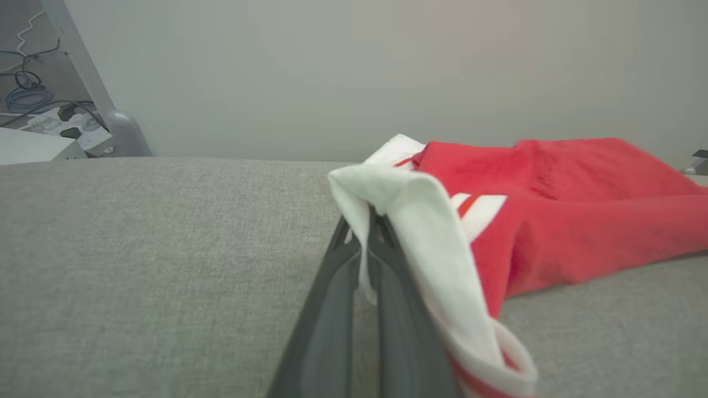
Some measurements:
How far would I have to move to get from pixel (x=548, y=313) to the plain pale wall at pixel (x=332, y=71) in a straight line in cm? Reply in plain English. 34.5 cm or so.
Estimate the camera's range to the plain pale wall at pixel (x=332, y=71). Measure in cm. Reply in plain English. About 36.4 cm.
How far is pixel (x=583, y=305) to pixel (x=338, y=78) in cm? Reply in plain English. About 34.9 cm apart.
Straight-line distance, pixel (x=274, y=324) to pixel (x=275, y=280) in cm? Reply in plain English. About 2.2 cm.
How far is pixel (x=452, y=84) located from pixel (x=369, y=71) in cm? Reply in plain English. Estimated: 12.3 cm.
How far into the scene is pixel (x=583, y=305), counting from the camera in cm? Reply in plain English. Close to 15.5 cm.
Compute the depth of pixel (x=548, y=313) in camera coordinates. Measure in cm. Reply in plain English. Roughly 14.7 cm.
